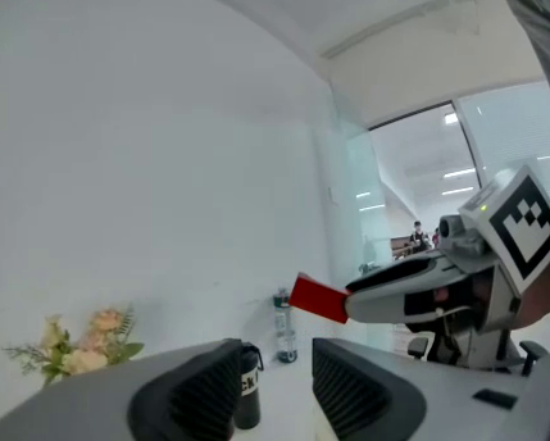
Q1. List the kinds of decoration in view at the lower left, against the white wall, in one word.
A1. Flowers

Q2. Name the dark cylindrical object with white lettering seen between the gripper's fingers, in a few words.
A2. A black bottle

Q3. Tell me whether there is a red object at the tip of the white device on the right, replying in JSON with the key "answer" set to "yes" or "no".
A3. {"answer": "yes"}

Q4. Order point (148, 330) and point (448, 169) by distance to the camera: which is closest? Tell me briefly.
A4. In the comparison between point (148, 330) and point (448, 169), the closer to the camera is point (148, 330).

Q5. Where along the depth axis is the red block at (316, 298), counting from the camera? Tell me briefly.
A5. The red block at (316, 298) is at a depth of 166 mm.

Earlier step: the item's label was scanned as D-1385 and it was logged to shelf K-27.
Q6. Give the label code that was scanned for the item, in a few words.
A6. D-1385

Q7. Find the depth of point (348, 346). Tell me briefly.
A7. Point (348, 346) is at a depth of 86 mm.

